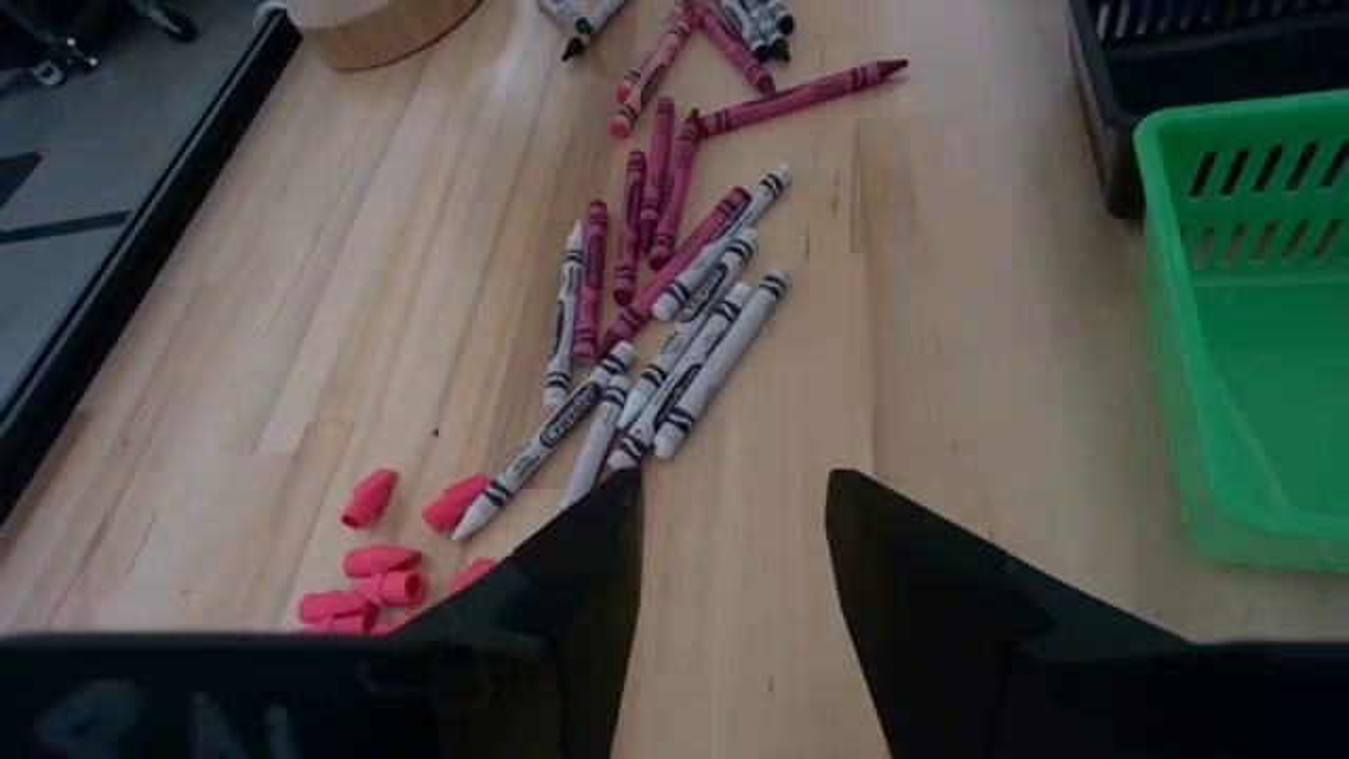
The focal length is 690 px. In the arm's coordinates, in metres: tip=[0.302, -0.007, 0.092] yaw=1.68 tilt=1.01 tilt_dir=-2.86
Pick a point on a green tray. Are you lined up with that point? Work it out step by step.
Green tray: pixel (1244, 161)
Going straight down, the gripper lands at: (813, 658)
Offset right in the picture ≈ 0.131 m
Offset up in the picture ≈ 0.103 m
Picture right, in the arm's axes = (cos(yaw), sin(yaw)) = (cos(1.68), sin(1.68)) = (-0.109, 0.994)
Picture up, in the arm's axes = (-sin(yaw), cos(yaw)) = (-0.994, -0.109)
Move = offset right × picture right + offset up × picture up = 0.131 × (-0.109, 0.994) + 0.103 × (-0.994, -0.109) = (-0.117, 0.119) m
New position = tip + move = (0.302, -0.007) + (-0.117, 0.119) = (0.185, 0.112) m
Length of the move = √((-0.117)² + 0.119²) = 0.167 m
Lined up (within 0.02 m)? 0.167 ≥ 0.02, so no
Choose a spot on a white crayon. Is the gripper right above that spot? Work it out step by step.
White crayon: pixel (681, 418)
Going straight down, the gripper lands at: (813, 658)
Offset right in the picture ≈ -0.034 m
Offset up in the picture ≈ 0.077 m
Picture right, in the arm's axes = (cos(yaw), sin(yaw)) = (cos(1.68), sin(1.68)) = (-0.109, 0.994)
Picture up, in the arm's axes = (-sin(yaw), cos(yaw)) = (-0.994, -0.109)
Move = offset right × picture right + offset up × picture up = -0.034 × (-0.109, 0.994) + 0.077 × (-0.994, -0.109) = (-0.073, -0.042) m
New position = tip + move = (0.302, -0.007) + (-0.073, -0.042) = (0.229, -0.049) m
Length of the move = √((-0.073)² + (-0.042)²) = 0.084 m
Lined up (within 0.02 m)? 0.084 ≥ 0.02, so no
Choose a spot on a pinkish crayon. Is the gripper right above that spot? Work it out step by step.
Pinkish crayon: pixel (835, 85)
Going straight down, the gripper lands at: (813, 658)
Offset right in the picture ≈ 0.039 m
Offset up in the picture ≈ 0.230 m
Picture right, in the arm's axes = (cos(yaw), sin(yaw)) = (cos(1.68), sin(1.68)) = (-0.109, 0.994)
Picture up, in the arm's axes = (-sin(yaw), cos(yaw)) = (-0.994, -0.109)
Move = offset right × picture right + offset up × picture up = 0.039 × (-0.109, 0.994) + 0.230 × (-0.994, -0.109) = (-0.233, 0.014) m
New position = tip + move = (0.302, -0.007) + (-0.233, 0.014) = (0.069, 0.007) m
Length of the move = √((-0.233)² + 0.014²) = 0.233 m
Lined up (within 0.02 m)? 0.233 ≥ 0.02, so no
